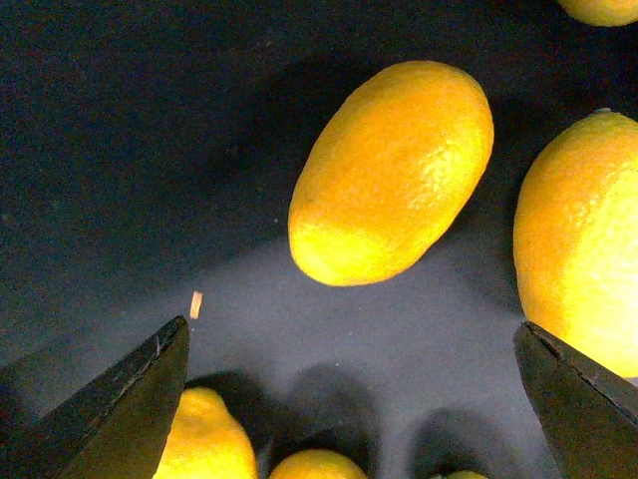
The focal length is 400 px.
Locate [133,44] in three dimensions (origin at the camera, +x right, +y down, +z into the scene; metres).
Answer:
(-0.082, -0.088, 0.173)

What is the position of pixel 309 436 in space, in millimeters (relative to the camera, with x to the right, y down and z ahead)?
(-5, 89, 183)

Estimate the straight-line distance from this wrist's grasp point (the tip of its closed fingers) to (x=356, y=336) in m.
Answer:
0.080

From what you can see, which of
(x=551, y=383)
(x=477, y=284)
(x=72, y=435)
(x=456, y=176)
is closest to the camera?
(x=72, y=435)

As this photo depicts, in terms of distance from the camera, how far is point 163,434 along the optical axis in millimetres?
87

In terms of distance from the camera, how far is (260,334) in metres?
0.179

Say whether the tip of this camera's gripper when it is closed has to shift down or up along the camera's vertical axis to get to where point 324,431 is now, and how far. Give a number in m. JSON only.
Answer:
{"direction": "down", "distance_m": 0.064}

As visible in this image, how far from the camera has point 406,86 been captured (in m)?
0.125

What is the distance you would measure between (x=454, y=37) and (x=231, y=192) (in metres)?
0.114

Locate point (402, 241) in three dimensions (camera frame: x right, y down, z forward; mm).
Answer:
(26, -1, 126)

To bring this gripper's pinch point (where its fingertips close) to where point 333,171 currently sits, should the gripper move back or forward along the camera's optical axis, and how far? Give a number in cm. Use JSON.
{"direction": "forward", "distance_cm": 2.7}

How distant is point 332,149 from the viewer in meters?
0.131

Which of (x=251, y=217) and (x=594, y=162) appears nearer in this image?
(x=594, y=162)

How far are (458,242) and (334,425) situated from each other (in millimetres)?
100

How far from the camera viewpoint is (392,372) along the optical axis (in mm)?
178

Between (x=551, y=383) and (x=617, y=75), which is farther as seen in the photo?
(x=617, y=75)

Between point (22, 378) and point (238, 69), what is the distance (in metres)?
0.178

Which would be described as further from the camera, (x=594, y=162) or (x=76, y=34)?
(x=76, y=34)

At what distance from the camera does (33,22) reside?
0.571 ft

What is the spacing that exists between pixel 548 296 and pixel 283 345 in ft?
0.353

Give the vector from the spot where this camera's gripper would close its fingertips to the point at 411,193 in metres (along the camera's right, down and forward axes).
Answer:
(0.020, -0.038, 0.020)

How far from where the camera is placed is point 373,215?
122 mm

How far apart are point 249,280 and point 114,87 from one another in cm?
10.5

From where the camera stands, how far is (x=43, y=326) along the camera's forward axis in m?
0.188

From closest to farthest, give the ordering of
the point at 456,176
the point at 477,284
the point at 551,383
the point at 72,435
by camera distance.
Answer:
1. the point at 72,435
2. the point at 551,383
3. the point at 456,176
4. the point at 477,284

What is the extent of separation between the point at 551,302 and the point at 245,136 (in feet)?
0.440

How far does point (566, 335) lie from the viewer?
125 mm
